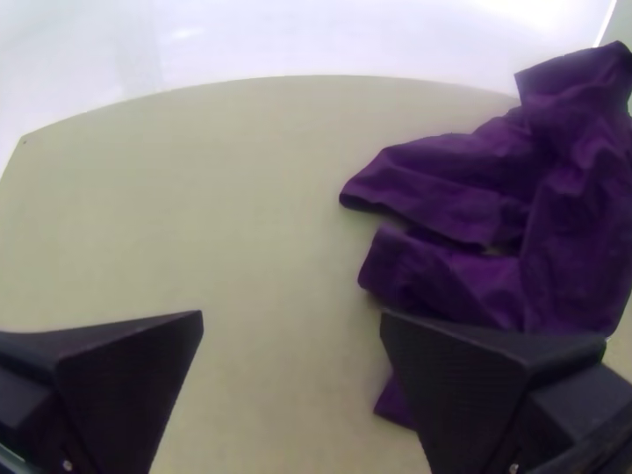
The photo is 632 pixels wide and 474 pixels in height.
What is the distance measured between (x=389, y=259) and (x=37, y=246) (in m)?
0.35

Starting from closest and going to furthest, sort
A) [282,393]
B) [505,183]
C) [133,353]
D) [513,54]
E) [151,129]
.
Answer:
[133,353] → [282,393] → [505,183] → [151,129] → [513,54]

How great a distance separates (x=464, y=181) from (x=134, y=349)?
30.7cm

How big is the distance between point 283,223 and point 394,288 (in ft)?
0.37

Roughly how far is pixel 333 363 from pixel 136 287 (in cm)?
17.1

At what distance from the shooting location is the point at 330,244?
0.872 ft

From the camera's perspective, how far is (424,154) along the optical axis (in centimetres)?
28.7

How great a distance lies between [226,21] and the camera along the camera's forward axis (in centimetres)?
39.9

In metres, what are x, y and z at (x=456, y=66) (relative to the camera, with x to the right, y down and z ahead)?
(0.337, -0.399, 0.575)

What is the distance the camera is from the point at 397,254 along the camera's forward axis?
0.23 meters

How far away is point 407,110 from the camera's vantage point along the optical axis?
15.91 inches

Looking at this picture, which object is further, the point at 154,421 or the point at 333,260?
the point at 333,260

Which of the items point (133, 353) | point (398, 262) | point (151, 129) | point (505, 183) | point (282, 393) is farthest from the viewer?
point (151, 129)

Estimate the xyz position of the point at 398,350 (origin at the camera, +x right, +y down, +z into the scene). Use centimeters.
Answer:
(2.9, 3.8, 9.5)

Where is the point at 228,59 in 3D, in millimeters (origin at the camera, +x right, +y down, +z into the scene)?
(-151, -323, 463)

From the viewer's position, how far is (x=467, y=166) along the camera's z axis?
278mm

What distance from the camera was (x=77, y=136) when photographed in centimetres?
30.7

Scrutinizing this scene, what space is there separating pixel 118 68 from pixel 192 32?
150mm

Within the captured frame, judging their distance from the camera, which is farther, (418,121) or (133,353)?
(418,121)

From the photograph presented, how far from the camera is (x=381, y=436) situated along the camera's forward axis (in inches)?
7.27

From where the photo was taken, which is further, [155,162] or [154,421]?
[155,162]

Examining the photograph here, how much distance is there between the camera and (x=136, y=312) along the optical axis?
20.8cm

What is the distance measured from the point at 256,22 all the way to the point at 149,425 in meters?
0.55
